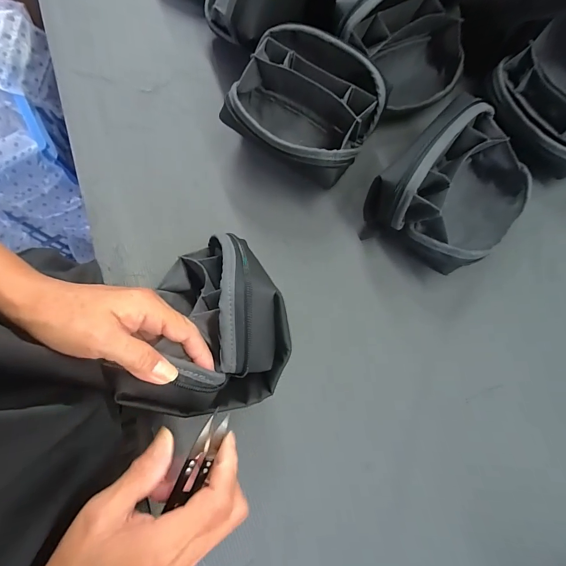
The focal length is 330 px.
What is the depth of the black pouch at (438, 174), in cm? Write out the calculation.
Edge pixels: (366, 229), (490, 105)
Actual span ~ 19.8 cm
Span in pixels = sqrt((490 - 366)**2 + (229 - 105)**2) = 175 px
Depth = focal length * actual span / span in pixels = 330 * 19.8 / 175 = 37.3 cm
